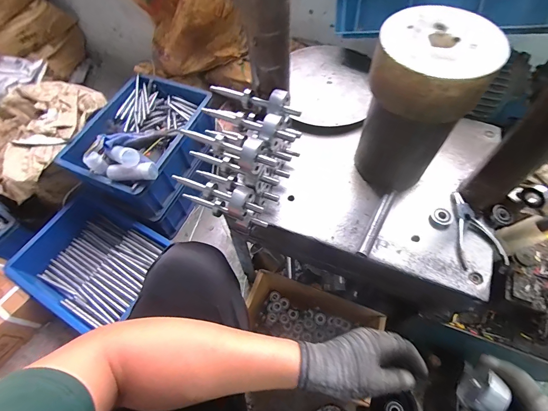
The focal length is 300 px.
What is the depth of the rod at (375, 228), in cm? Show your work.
Edge pixels: (392, 191), (361, 256)
Actual size across the line of sight: about 12.2 cm
Size in pixels = sqrt((392 - 361)^2 + (256 - 191)^2) = 72 px
Distance = focal length * actual size / size in pixels = 300 * 12.2 / 72 = 50.8 cm
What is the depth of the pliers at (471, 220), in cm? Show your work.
Edge pixels: (456, 191), (465, 270)
Actual size across the line of sight: about 13.4 cm
Size in pixels = sqrt((465 - 456)^2 + (270 - 191)^2) = 80 px
Distance = focal length * actual size / size in pixels = 300 * 13.4 / 80 = 50.2 cm
